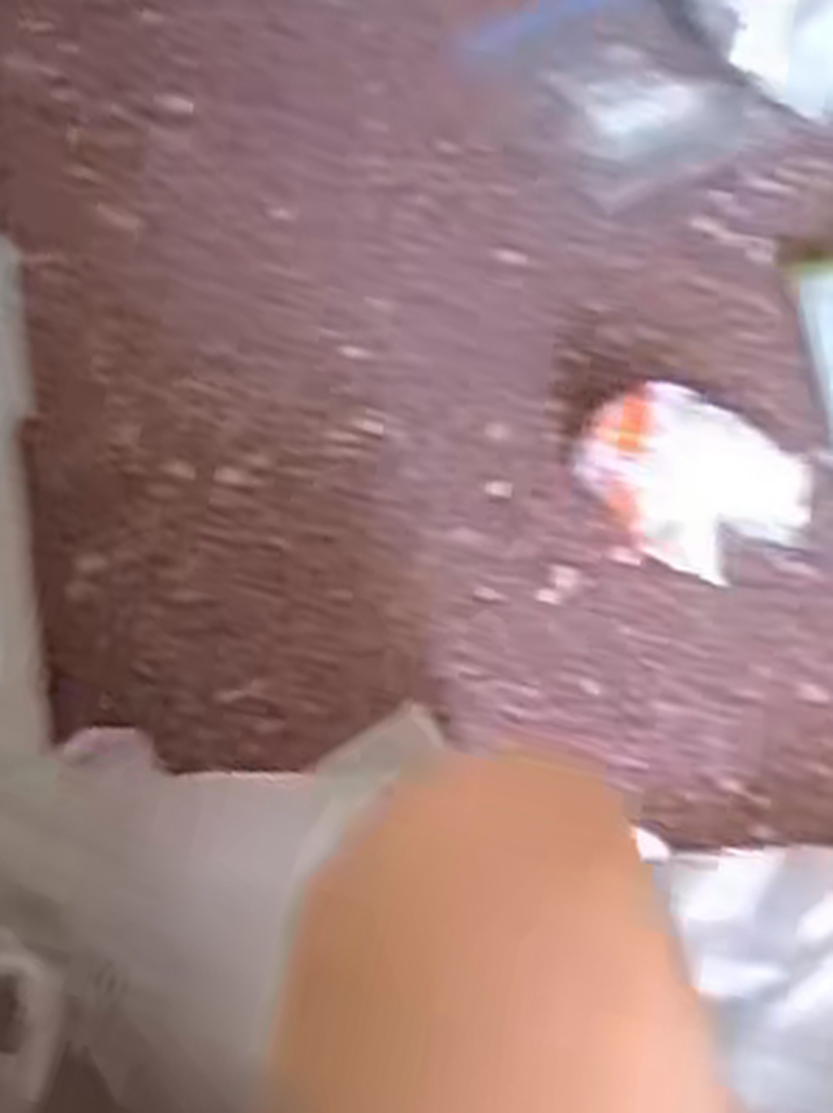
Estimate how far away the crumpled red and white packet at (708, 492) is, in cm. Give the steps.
Endpoints: (588, 420), (795, 544)
True size: about 15.2 cm
Size in the image = sqrt((795 - 588)^2 + (544 - 420)^2) = 241 px
Focal length: about 1590 px
Distance from the camera = focal length * true size / size in the image = 1590 * 15.2 / 241 = 100.3 cm
